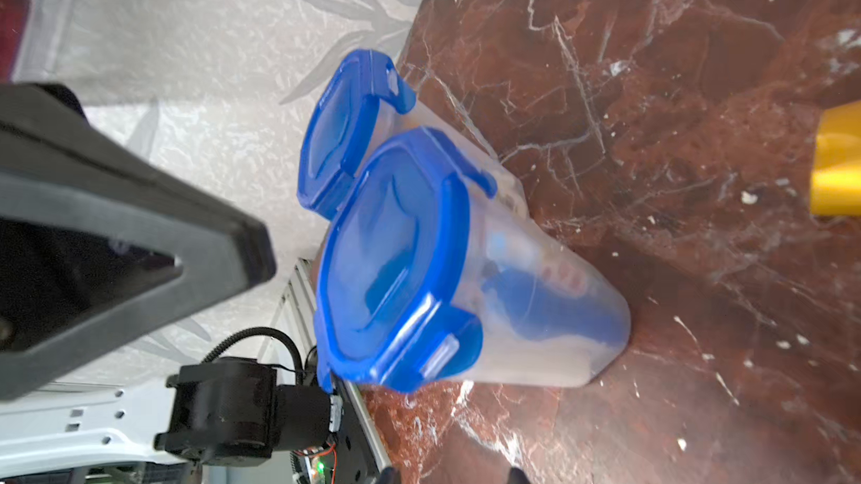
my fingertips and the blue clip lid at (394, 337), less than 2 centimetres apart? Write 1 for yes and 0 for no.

0

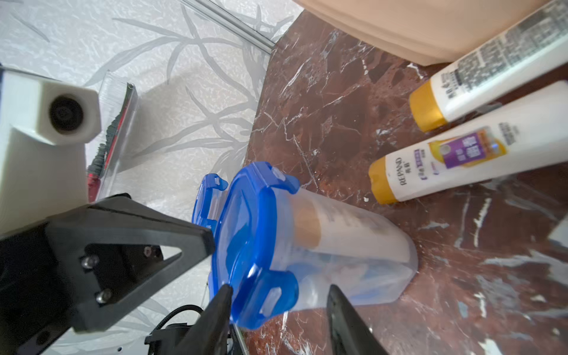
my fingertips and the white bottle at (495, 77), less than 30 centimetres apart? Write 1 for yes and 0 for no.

1

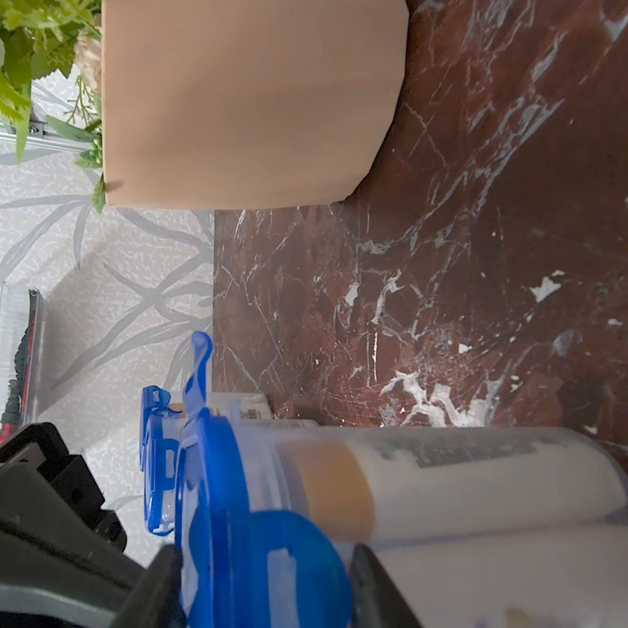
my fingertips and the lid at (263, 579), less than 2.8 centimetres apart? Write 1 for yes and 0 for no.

1

